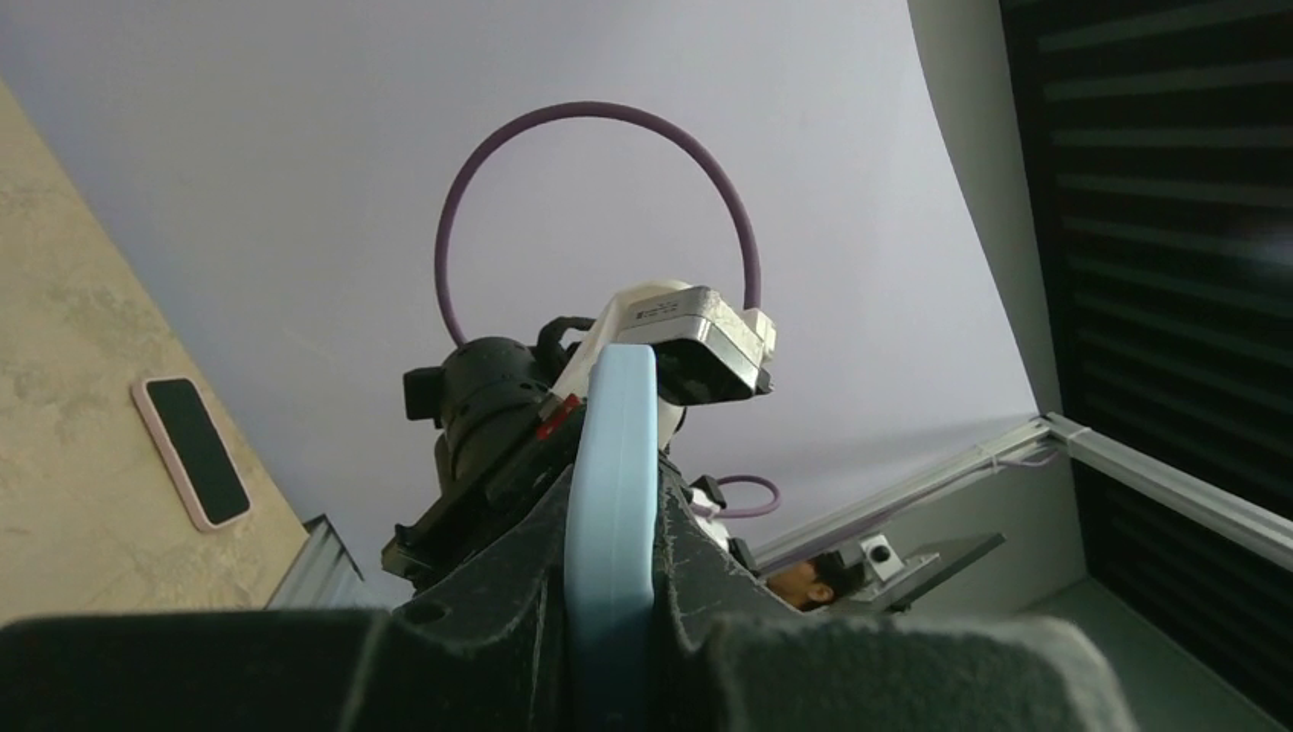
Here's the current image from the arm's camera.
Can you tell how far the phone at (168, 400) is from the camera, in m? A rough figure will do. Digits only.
0.61

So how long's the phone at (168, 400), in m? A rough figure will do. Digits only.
0.15

